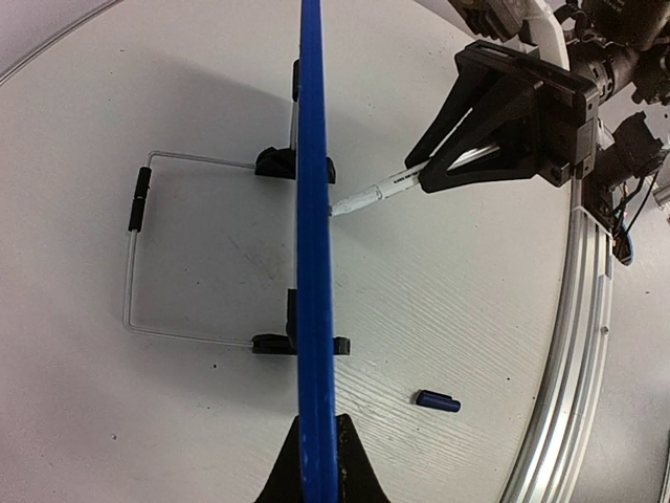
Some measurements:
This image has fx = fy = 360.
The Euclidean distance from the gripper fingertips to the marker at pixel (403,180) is 14 centimetres.
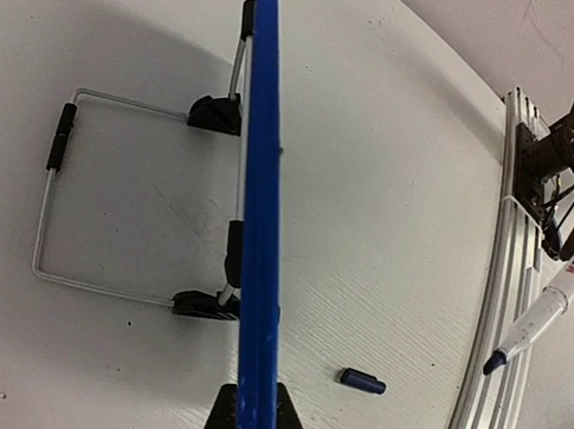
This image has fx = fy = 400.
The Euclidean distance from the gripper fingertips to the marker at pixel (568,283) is 9 centimetres.
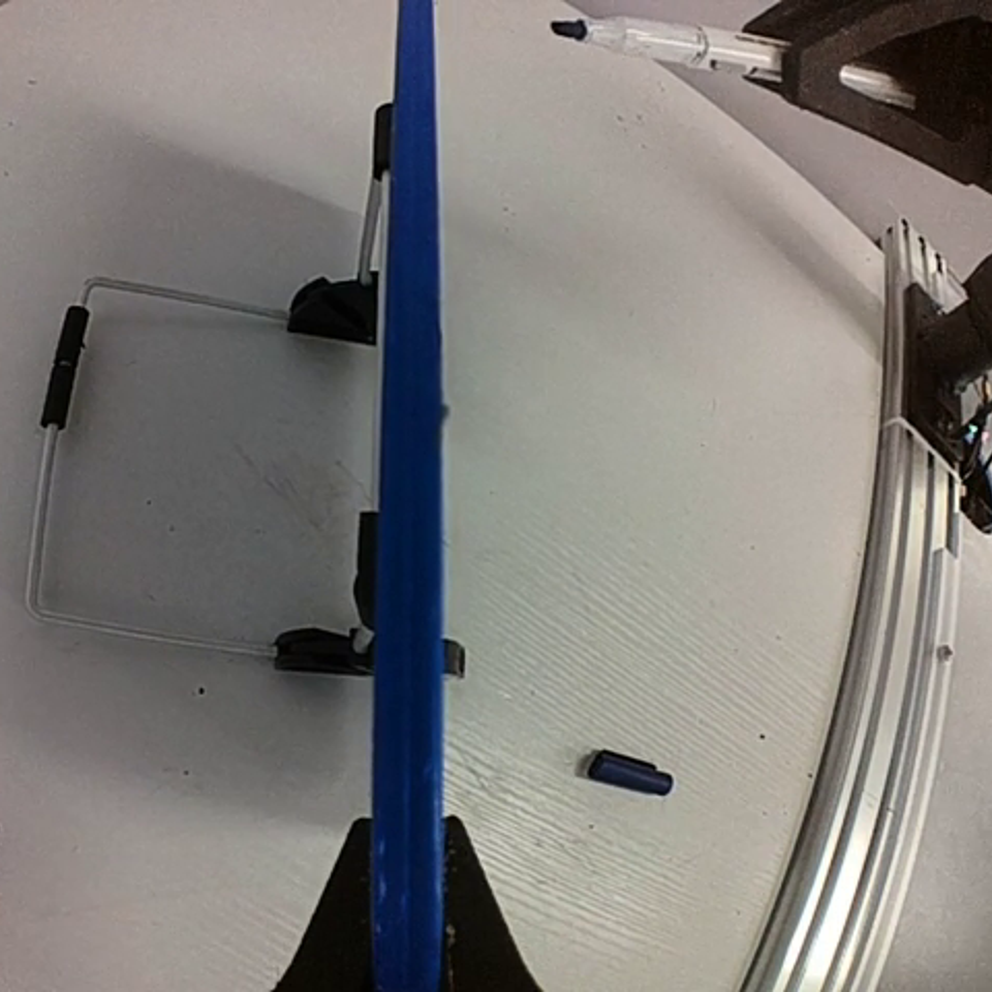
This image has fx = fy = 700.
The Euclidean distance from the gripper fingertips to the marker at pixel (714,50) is 16 centimetres.
